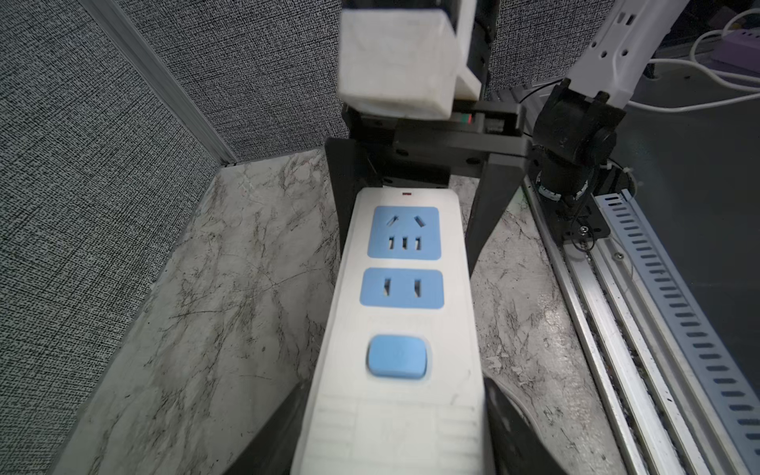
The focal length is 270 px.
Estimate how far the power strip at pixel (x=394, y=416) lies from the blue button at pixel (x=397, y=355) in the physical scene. About 1.7cm.
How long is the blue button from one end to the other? Around 2.0cm long.
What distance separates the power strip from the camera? It's roughly 8.2cm from the lens.
